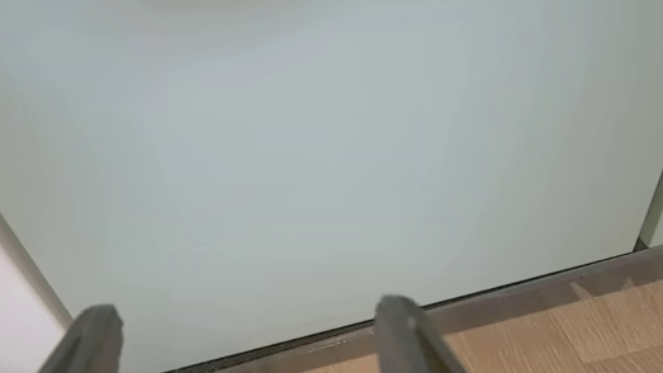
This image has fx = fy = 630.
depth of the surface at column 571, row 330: 573 mm.
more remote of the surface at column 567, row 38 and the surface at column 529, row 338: The surface at column 529, row 338.
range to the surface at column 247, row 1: 290 mm.
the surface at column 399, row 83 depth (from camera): 345 mm.
